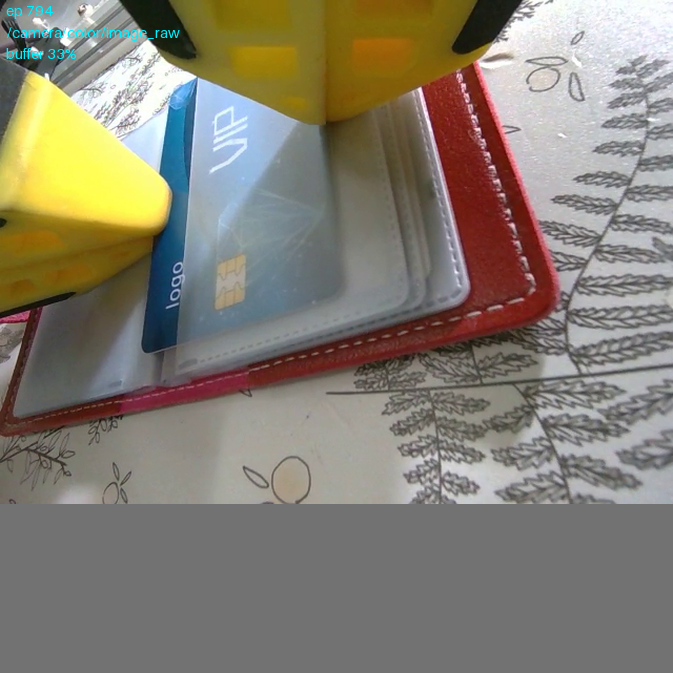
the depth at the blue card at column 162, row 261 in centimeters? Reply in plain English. The distance between the lens and the blue card at column 162, row 261 is 11cm.
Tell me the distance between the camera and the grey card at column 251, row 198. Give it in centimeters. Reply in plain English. Looking through the camera, the grey card at column 251, row 198 is about 10cm away.
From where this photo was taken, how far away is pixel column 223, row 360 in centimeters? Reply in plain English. Seen from the camera, pixel column 223, row 360 lies at a depth of 8cm.
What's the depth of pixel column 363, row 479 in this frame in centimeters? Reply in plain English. Along the camera's viewing axis, pixel column 363, row 479 is 7cm out.
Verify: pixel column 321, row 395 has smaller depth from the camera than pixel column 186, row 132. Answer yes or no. Yes
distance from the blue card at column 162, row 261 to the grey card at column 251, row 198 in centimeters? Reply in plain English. Measured in 3D, the distance from the blue card at column 162, row 261 to the grey card at column 251, row 198 is 3cm.
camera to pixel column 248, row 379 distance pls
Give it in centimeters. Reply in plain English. Pixel column 248, row 379 appears at a camera distance of 8cm.
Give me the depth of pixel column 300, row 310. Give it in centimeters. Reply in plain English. Pixel column 300, row 310 sits 8cm from the camera.
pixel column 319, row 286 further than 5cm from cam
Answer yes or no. Yes
